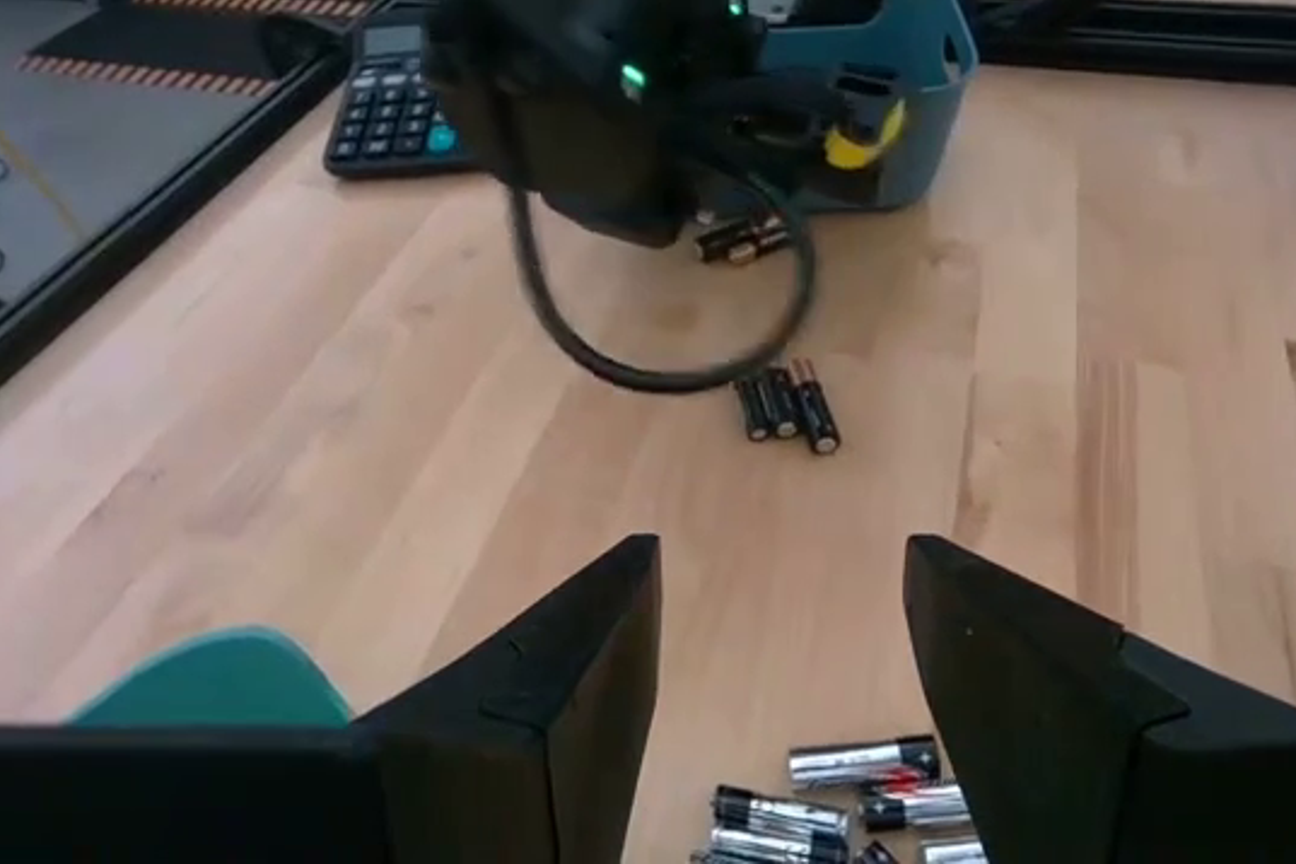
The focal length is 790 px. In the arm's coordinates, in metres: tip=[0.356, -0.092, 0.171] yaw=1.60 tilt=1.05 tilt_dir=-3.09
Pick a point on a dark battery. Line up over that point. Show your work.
Dark battery: pixel (814, 416)
Going straight down, the gripper lands at: (772, 861)
Offset right in the image ≈ 0.026 m
Offset up in the image ≈ 0.174 m
Image right, in the arm's axes = (cos(yaw), sin(yaw)) = (cos(1.60), sin(1.60)) = (-0.029, 1.000)
Image up, in the arm's axes = (-sin(yaw), cos(yaw)) = (-1.000, -0.029)
Move = offset right × image right + offset up × image up = 0.026 × (-0.029, 1.000) + 0.174 × (-1.000, -0.029) = (-0.175, 0.021) m
Goal = tip + move = (0.356, -0.092) + (-0.175, 0.021) = (0.181, -0.071) m
Length of the move = √((-0.175)² + 0.021²) = 0.176 m
Lined up to begin with (within 0.02 m)? 0.176 ≥ 0.02, so no
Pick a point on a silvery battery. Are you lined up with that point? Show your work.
Silvery battery: pixel (783, 816)
Going straight down, the gripper lands at: (772, 861)
Offset right in the image ≈ 0.004 m
Offset up in the image ≈ 0.011 m
Image right, in the arm's axes = (cos(yaw), sin(yaw)) = (cos(1.60), sin(1.60)) = (-0.029, 1.000)
Image up, in the arm's axes = (-sin(yaw), cos(yaw)) = (-1.000, -0.029)
Move = offset right × image right + offset up × image up = 0.004 × (-0.029, 1.000) + 0.011 × (-1.000, -0.029) = (-0.011, 0.004) m
Goal = tip + move = (0.356, -0.092) + (-0.011, 0.004) = (0.345, -0.088) m
Length of the move = √((-0.011)² + 0.004²) = 0.012 m
Lined up (within 0.02 m)? 0.012 < 0.02, so yes
